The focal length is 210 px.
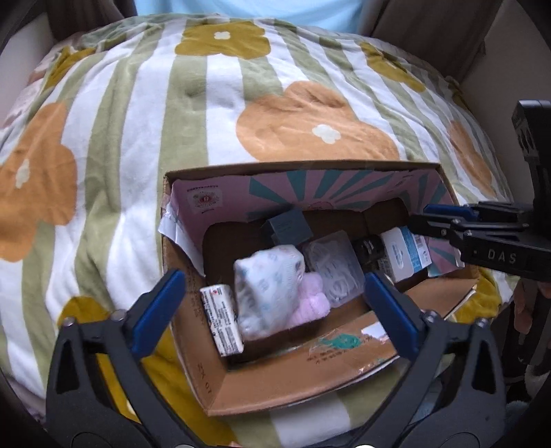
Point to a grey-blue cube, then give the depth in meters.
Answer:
(286, 224), 0.213 meters

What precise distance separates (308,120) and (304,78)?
127mm

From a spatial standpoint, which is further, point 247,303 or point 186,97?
point 186,97

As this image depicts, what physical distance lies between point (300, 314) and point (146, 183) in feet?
0.858

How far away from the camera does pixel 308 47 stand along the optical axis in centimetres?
41.3

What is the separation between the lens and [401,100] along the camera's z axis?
1.160 feet

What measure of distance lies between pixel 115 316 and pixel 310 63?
509 mm

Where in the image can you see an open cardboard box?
[276, 383]

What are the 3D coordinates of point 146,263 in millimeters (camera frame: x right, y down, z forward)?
(-156, 58, 219)

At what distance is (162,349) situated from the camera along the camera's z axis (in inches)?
7.14

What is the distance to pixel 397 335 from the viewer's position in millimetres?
68

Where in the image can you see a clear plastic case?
(336, 272)

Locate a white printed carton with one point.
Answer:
(222, 317)

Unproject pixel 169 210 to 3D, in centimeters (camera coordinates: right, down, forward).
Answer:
(-7.7, -0.3, 14.1)

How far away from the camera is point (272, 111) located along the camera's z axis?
0.319 m

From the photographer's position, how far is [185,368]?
10.4 cm

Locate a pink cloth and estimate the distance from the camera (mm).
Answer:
(310, 303), 191 mm

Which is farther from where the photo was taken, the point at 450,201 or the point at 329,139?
the point at 329,139

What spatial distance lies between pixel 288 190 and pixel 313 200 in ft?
0.122

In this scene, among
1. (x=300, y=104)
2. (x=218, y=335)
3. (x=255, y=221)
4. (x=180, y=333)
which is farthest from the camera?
(x=300, y=104)

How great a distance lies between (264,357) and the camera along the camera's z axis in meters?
0.191

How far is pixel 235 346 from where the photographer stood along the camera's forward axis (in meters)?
0.162
